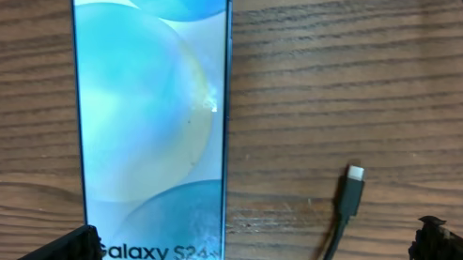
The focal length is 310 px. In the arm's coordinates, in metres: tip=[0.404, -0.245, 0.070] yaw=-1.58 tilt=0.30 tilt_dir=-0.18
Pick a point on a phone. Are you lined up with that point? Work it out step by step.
Phone: at (152, 13)
Where the gripper would land: (239, 174)
Offset right in the picture ≈ -0.042 m
Offset up in the picture ≈ 0.082 m
Picture right, in the arm's axes = (cos(yaw), sin(yaw)) = (cos(-1.58), sin(-1.58)) = (-0.009, -1.000)
Picture up, in the arm's axes = (-sin(yaw), cos(yaw)) = (1.000, -0.009)
Move = offset right × picture right + offset up × picture up = -0.042 × (-0.009, -1.000) + 0.082 × (1.000, -0.009) = (0.082, 0.041) m
Goal = tip + move = (0.404, -0.245) + (0.082, 0.041) = (0.486, -0.204) m
Distance to move = √(0.082² + 0.041²) = 0.092 m
Lined up (within 0.02 m)? 0.092 ≥ 0.02, so no
